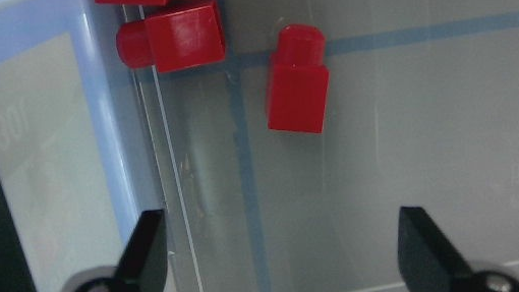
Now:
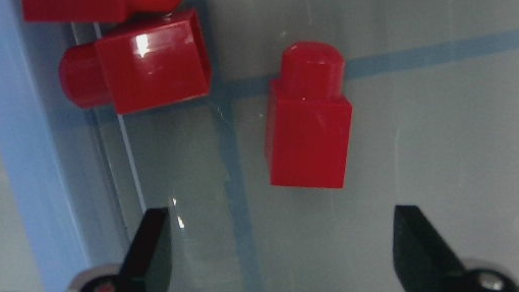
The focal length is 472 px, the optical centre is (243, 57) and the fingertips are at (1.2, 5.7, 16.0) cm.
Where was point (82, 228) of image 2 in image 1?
[125, 162]
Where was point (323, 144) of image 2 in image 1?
[306, 100]
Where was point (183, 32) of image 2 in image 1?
[207, 13]
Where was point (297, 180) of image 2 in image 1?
[287, 126]
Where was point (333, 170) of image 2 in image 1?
[314, 119]
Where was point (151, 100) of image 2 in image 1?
[181, 63]
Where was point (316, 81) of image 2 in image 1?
[304, 53]
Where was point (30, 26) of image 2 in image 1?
[98, 7]
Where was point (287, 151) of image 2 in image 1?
[280, 103]
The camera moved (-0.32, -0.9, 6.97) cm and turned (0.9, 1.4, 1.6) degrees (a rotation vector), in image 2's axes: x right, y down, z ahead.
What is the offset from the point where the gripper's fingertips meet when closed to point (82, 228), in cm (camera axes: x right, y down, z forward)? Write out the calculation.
In image 1: (125, 162)
Lens distortion: small
Without the rotation = (125, 162) rotated by (-0.9, -1.4, -1.6) degrees = (115, 174)
Shift in y = 174 − 228 = -54 px
Pixels from centre = 174 − 57 = 117 px
Depth = (focal length × move down − pixels from centre × move ahead) ÷ shift = (472 × (-0.9) − 117 × 6.97) ÷ (-54) = (-424.8 − 815.49) ÷ (-54) = -1240.29 ÷ (-54) = 23.0 cm
Right of the camera = (x − centre x) × depth ÷ focal length = (82 − 243) × 23.0 ÷ 472 = -7.8 cm
Down from the camera = (y − centre y) × depth ÷ focal length = (228 − 57) × 23.0 ÷ 472 = 8.3 cm
From the fingertips = (right, down, depth) − fingertips = (-7.8, 8.3, 23.0) − (1.2, 5.7, 16.0) = (-9.0, 2.6, 7.0) cm
Between the fingers? no
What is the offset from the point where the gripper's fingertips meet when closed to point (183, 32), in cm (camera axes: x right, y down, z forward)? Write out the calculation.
In image 1: (207, 13)
Lens distortion: small
Without the rotation = (207, 13) rotated by (-0.9, -1.4, -1.6) degrees = (194, 22)
Shift in x = 194 − 183 = 11 px
Pixels from centre = 194 − 243 = -49 px
Depth = (focal length × move right − pixels from centre × move ahead) ÷ shift = (472 × (-0.32) − (-49) × 6.97) ÷ 11 = (-151.04 − (-341.53)) ÷ 11 = 190.49 ÷ 11 = 17.3 cm
Right of the camera = (x − centre x) × depth ÷ focal length = (183 − 243) × 17.3 ÷ 472 = -2.2 cm
Down from the camera = (y − centre y) × depth ÷ focal length = (32 − 57) × 17.3 ÷ 472 = -0.9 cm
From the fingertips = (right, down, depth) − fingertips = (-2.2, -0.9, 17.3) − (1.2, 5.7, 16.0) = (-3.4, -6.6, 1.3) cm
Between the fingers? no
